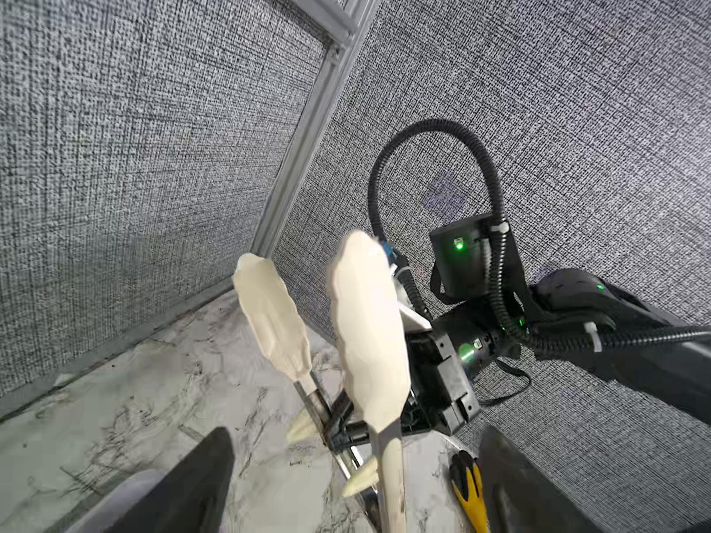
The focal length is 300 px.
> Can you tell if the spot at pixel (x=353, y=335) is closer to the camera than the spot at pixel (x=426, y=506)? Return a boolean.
true
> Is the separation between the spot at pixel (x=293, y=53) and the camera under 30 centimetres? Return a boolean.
false
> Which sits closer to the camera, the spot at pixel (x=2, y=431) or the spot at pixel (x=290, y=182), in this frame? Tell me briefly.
The spot at pixel (x=2, y=431), I think.
